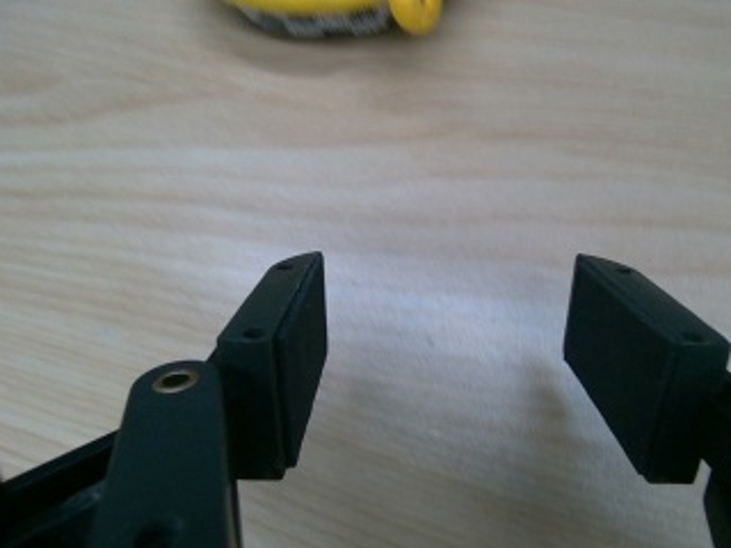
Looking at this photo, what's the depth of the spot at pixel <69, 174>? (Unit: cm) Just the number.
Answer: 16
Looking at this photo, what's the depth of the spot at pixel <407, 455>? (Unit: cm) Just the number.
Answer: 11
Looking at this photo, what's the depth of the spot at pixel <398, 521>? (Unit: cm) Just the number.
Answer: 11
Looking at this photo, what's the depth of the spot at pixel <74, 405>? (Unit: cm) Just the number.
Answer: 13
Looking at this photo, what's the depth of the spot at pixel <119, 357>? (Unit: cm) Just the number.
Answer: 13
